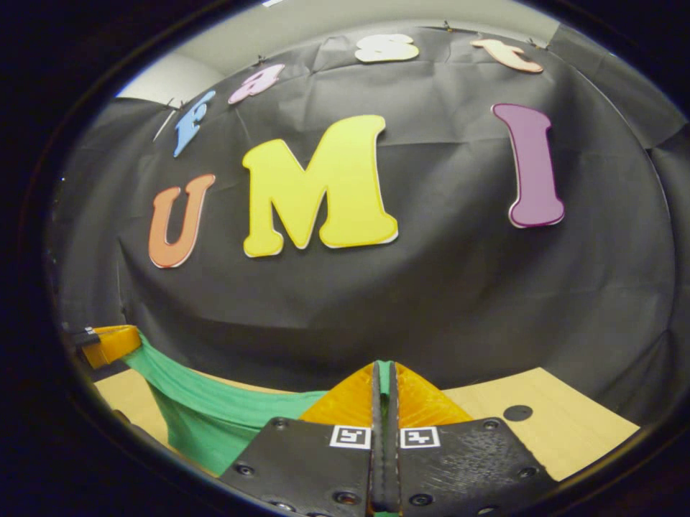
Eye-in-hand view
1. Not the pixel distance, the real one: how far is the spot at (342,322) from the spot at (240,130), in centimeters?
65.3 cm
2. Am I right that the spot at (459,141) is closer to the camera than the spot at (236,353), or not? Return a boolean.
True
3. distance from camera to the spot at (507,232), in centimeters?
33.4 cm
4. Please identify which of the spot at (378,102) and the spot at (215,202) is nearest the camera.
The spot at (378,102)
